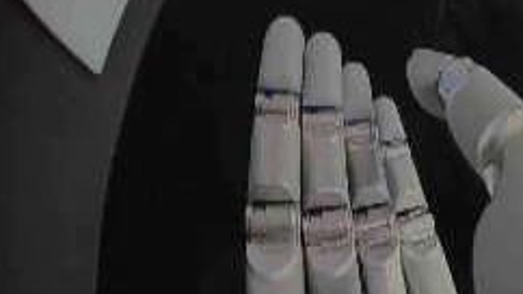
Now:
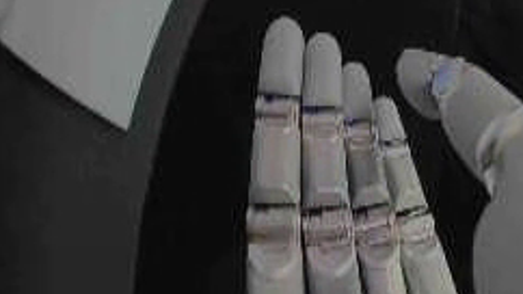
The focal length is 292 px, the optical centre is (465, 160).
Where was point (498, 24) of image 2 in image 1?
[486, 18]
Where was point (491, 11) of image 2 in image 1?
[479, 5]
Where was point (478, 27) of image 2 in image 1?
[466, 20]
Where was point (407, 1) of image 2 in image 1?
out of view
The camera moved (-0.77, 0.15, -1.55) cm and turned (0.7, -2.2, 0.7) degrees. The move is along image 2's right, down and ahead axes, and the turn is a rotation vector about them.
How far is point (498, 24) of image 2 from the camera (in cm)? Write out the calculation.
In image 1: (486, 18)
Lens distortion: too large to triangulate
Depth ~ 69.8 cm
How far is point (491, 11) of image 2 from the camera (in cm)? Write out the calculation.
In image 1: (479, 5)
Lens distortion: too large to triangulate
Depth ~ 69.5 cm
